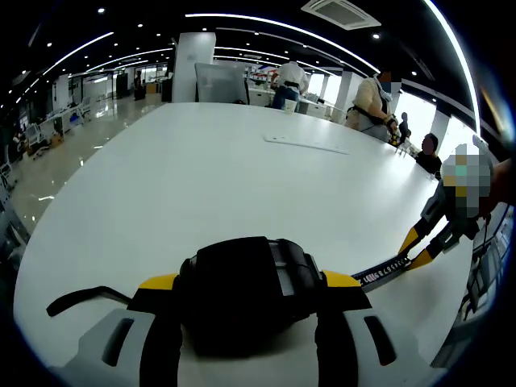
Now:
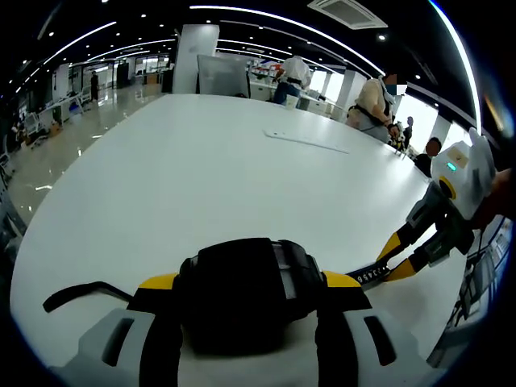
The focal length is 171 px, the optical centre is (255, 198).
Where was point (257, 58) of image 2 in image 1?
[255, 64]
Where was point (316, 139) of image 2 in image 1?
[316, 142]
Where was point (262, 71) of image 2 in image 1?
[260, 77]
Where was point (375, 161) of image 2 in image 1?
[375, 161]
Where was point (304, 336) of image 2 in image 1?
[305, 336]
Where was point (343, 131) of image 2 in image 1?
[342, 133]
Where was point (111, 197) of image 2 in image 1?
[113, 203]
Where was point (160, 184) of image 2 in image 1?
[161, 190]
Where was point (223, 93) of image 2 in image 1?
[222, 100]
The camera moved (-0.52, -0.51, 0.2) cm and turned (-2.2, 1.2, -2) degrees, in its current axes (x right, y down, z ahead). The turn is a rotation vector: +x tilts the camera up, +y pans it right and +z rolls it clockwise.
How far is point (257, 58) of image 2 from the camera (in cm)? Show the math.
Same point in image 1: (255, 64)
Lens distortion: too large to triangulate
Depth by eye ≈ 437.1 cm
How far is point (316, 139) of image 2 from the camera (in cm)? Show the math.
Same point in image 1: (316, 142)
Lens distortion: too large to triangulate
Depth by eye ≈ 53.3 cm
